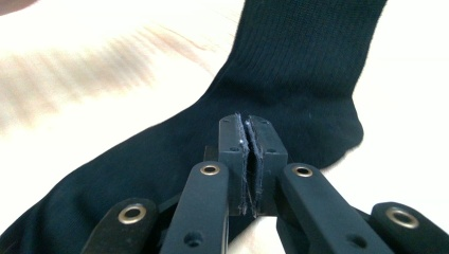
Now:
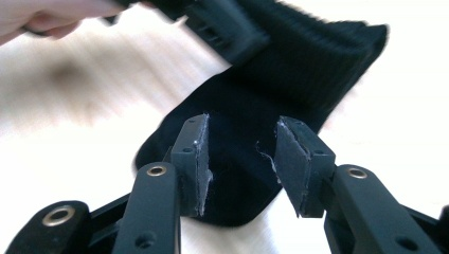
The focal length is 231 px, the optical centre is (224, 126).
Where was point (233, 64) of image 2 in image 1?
moved
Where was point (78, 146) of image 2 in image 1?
[37, 178]
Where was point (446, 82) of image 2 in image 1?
[424, 75]
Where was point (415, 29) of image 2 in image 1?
[393, 19]
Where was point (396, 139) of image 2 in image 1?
[373, 143]
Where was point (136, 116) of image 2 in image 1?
[99, 139]
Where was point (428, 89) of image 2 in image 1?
[406, 85]
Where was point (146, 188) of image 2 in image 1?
on the gripper
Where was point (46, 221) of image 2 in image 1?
on the gripper
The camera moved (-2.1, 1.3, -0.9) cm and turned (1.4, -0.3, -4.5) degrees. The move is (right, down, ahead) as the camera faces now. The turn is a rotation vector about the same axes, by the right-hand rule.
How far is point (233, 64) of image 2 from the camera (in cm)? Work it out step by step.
Match in image 1: it moved, so can't triangulate
Depth ≈ 11.7 cm
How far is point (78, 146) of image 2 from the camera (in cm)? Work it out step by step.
Match in image 1: (37, 178)
Lens distortion: small
Without the rotation = (37, 178) rotated by (-1.4, 0.3, 4.5) degrees = (34, 169)
Parallax in x = 34 - 78 = -44 px
Pixels from centre = 34 - 224 = -190 px
Depth = (focal length * move right - pixels from centre * move ahead) / parallax = (231 * (-2.1) - (-190) * (-0.9)) / (-44) = (-485.1 - 171) / (-44) = -656.1 / (-44) = 14.9 cm
